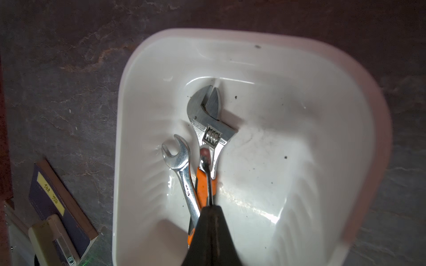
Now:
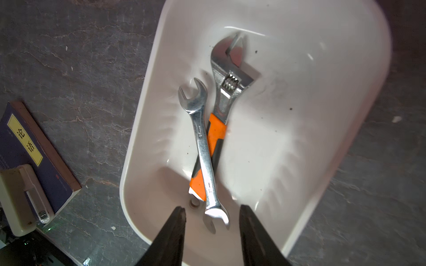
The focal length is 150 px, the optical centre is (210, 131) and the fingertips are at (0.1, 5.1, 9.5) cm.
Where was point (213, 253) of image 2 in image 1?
out of view
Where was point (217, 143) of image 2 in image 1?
[207, 201]
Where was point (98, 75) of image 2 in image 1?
[97, 132]
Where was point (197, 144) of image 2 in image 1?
[187, 202]
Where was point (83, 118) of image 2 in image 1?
[91, 171]
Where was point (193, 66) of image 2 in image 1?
[173, 118]
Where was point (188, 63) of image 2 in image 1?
[166, 118]
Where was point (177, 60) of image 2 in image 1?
[152, 120]
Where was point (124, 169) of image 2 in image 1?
[113, 237]
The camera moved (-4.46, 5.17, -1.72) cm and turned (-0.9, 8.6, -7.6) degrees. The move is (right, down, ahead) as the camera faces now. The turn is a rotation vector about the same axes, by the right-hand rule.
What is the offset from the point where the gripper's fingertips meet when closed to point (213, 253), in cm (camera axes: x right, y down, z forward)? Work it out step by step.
Same point in image 1: out of view, so can't triangulate
Depth ≈ 16.1 cm
Right of the camera ≈ 0.3 cm
Down from the camera ≈ 12.3 cm
Offset = (right, down, depth) - fingertips = (0.3, 12.3, 16.1) - (0.1, 5.1, 9.5) = (0.2, 7.2, 6.6) cm
Between the fingers? no
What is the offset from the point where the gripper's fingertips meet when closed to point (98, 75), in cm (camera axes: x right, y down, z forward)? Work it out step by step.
Same point in image 1: (97, 132)
Lens distortion: small
With the camera's turn undone = (97, 132) rotated by (0.9, -8.6, 7.6) degrees = (58, 111)
Shift in x = 58 - 98 = -40 px
Pixels from centre = 58 - 210 = -152 px
Depth = (focal length × move right - pixels from centre × move ahead) / shift = (150 × (-4.46) - (-152) × (-1.72)) / (-40) = (-669 - 261.44) / (-40) = -930.44 / (-40) = 23.3 cm
Right of the camera ≈ -17.4 cm
Down from the camera ≈ -8.1 cm
Offset = (right, down, depth) - fingertips = (-17.4, -8.1, 23.3) - (0.1, 5.1, 9.5) = (-17.5, -13.2, 13.8) cm
Between the fingers? no
